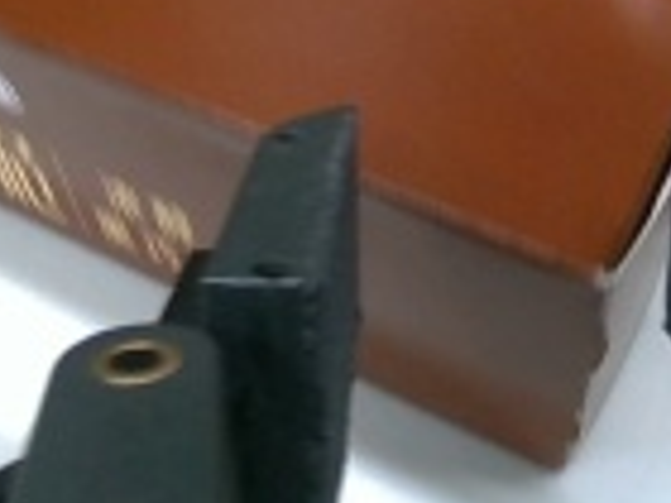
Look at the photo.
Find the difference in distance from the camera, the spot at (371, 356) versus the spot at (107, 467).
9.2 cm
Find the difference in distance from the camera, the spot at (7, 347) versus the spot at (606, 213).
5.7 cm
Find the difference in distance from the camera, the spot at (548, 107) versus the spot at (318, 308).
4.9 cm
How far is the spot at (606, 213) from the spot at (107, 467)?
6.9 cm
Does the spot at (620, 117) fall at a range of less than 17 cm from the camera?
Yes
